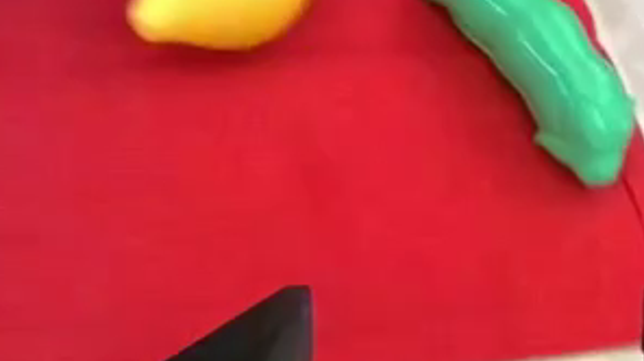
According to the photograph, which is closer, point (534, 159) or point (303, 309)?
point (303, 309)

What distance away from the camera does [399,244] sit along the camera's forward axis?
187 mm

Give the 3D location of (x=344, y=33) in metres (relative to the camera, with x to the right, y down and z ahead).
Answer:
(0.008, -0.046, 0.224)

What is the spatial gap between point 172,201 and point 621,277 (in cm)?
12.3

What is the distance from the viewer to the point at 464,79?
0.22 m

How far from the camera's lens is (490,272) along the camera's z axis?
0.610 ft

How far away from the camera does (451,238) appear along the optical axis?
190 mm

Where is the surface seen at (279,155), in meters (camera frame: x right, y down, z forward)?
(-0.011, -0.007, 0.197)

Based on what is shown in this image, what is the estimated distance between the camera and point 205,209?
7.35 inches

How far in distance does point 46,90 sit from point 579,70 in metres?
0.15

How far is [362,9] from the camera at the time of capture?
23.1 cm

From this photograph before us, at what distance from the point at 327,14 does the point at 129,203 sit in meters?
0.09

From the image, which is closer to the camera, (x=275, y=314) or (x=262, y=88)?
(x=275, y=314)

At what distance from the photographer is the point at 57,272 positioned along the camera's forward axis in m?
0.17

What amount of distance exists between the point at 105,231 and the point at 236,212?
0.105ft

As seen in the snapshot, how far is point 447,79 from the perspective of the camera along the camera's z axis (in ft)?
0.72

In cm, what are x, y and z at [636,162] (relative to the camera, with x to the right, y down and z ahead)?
(9.9, -0.6, 21.2)

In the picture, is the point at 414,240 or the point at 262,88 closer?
the point at 414,240

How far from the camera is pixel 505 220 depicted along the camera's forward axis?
0.637 feet

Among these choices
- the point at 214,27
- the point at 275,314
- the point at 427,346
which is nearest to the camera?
the point at 275,314

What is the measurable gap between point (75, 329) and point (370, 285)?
71mm

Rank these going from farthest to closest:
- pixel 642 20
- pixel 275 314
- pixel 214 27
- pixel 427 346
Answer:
1. pixel 642 20
2. pixel 214 27
3. pixel 427 346
4. pixel 275 314
